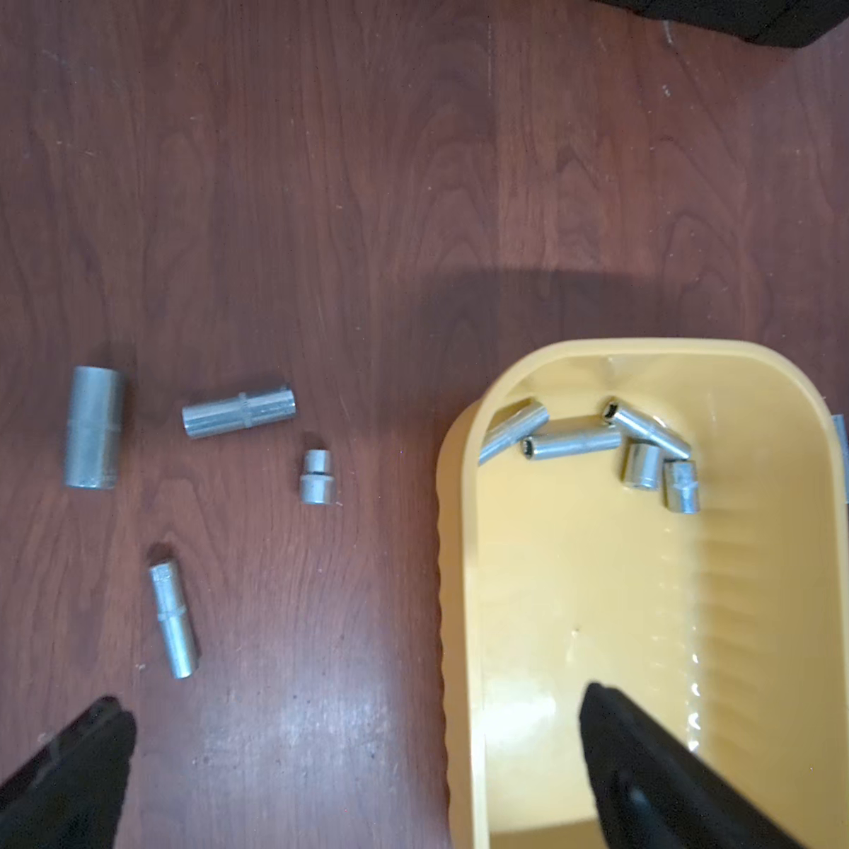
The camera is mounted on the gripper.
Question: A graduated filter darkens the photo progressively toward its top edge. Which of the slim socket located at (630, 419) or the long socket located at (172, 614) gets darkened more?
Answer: The slim socket.

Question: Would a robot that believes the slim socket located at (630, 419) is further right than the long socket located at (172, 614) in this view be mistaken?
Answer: No.

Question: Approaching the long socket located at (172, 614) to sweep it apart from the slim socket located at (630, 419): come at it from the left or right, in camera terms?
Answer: Right.

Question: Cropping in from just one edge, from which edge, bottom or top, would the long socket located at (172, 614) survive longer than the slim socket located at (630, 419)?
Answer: Top.

